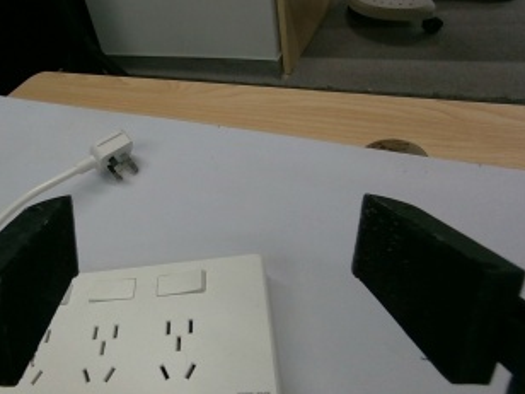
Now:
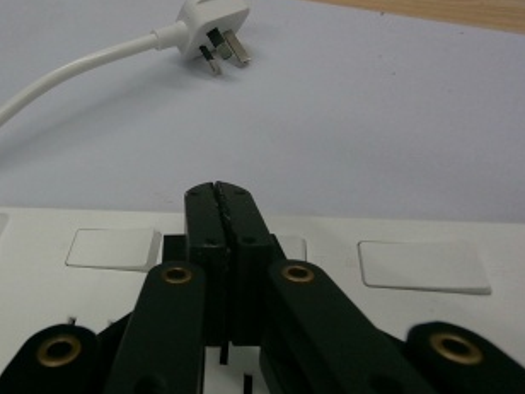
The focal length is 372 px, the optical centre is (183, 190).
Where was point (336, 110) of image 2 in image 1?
[182, 197]
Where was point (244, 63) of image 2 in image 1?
[135, 171]
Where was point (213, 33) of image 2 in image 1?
[112, 159]
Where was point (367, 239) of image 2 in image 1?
[162, 274]
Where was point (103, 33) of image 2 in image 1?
[54, 156]
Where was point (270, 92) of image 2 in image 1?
[148, 190]
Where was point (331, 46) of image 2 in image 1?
[187, 153]
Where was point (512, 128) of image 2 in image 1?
[267, 198]
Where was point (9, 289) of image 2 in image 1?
hidden
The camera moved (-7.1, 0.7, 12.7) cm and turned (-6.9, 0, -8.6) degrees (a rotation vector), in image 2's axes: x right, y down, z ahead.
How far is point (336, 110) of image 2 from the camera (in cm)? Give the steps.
In image 1: (182, 197)
Lens distortion: small
Corrected for the turn = (182, 197) rotated by (6.9, 0, 8.6) degrees = (184, 152)
Disparity in x = 184 - 336 = -152 px
Pixels from centre = 184 - 183 = 1 px
Depth = (focal length * move right - pixels from centre * move ahead) / disparity = (372 * (-7.1) - 1 * 12.7) / (-152) = (-2641.2 - 12.7) / (-152) = -2653.9 / (-152) = 17.5 cm
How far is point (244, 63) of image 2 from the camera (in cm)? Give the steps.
In image 1: (135, 171)
Lens distortion: small
Corrected for the turn = (135, 171) rotated by (6.9, 0, 8.6) degrees = (141, 119)
Disparity in x = 141 - 244 = -103 px
Pixels from centre = 141 - 183 = -42 px
Depth = (focal length * move right - pixels from centre * move ahead) / disparity = (372 * (-7.1) - (-42) * 12.7) / (-103) = (-2641.2 - (-533.4)) / (-103) = -2107.8 / (-103) = 20.5 cm
